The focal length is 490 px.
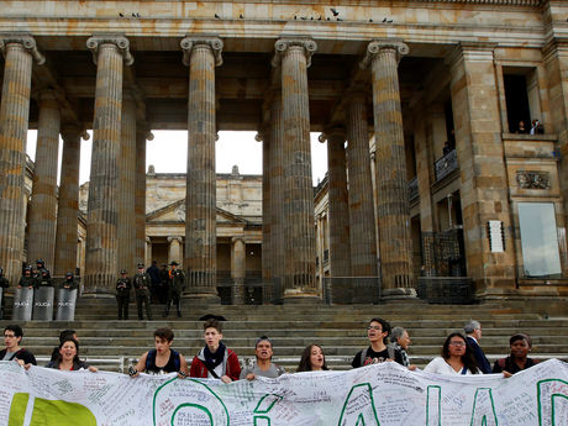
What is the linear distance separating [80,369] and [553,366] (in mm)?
4733

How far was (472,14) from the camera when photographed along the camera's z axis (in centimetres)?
1990

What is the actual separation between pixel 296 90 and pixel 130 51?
649 cm

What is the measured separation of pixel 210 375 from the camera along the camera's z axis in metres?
5.16

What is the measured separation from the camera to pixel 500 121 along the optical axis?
63.1ft

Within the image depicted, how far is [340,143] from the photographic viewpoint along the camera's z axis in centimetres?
2475

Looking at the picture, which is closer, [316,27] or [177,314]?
[177,314]

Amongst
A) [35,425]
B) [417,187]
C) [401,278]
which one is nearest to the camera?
[35,425]

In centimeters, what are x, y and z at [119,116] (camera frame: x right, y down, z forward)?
(-594, -345, 1720)

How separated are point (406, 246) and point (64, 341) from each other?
1416cm

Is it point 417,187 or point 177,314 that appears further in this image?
point 417,187

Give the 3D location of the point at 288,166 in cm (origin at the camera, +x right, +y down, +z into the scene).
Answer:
(8, -163, 1769)

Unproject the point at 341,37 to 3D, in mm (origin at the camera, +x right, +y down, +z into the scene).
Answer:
(1977, -6353, 18795)

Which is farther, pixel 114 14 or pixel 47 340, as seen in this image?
pixel 114 14

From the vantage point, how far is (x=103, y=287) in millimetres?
15445

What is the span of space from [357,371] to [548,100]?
18.6m

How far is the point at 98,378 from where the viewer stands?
469 centimetres

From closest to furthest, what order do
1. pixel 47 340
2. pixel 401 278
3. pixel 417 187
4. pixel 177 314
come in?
1. pixel 47 340
2. pixel 177 314
3. pixel 401 278
4. pixel 417 187

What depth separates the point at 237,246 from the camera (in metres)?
40.7

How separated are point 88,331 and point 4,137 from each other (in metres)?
9.02

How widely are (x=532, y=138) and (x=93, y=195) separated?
15815 mm

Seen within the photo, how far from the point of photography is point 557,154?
1932 centimetres

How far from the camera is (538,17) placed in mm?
20382
